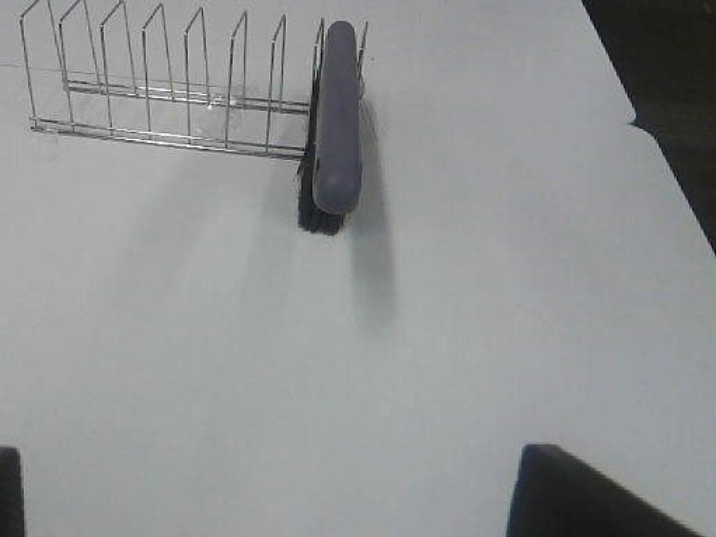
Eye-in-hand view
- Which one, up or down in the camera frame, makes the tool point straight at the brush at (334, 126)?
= up
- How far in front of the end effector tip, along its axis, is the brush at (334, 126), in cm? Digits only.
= 34.7
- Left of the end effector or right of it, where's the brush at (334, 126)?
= right
